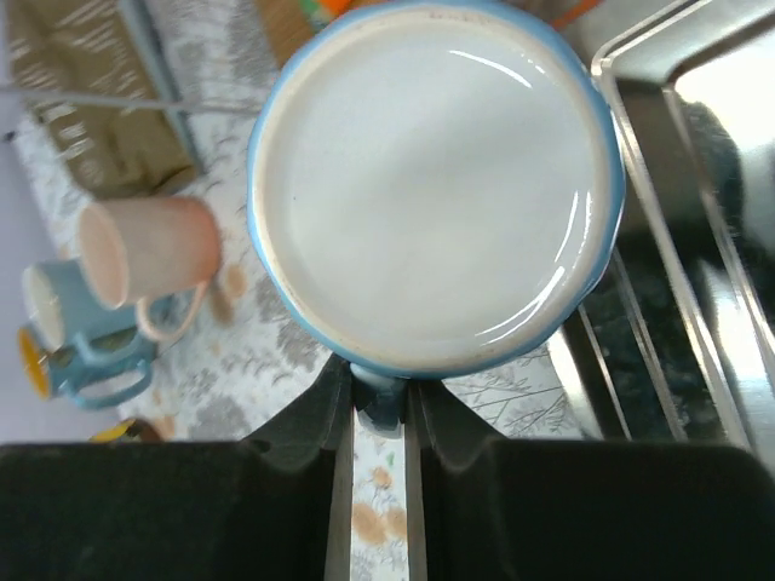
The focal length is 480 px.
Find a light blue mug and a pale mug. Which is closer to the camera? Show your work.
Light blue mug: at (437, 172), depth ≈ 8.9 cm
Pale mug: at (147, 248), depth ≈ 37.1 cm
Depths: 8.9 < 37.1
Closer: light blue mug
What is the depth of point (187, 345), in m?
0.515
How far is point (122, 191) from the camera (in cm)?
46.6
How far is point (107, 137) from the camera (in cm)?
43.9
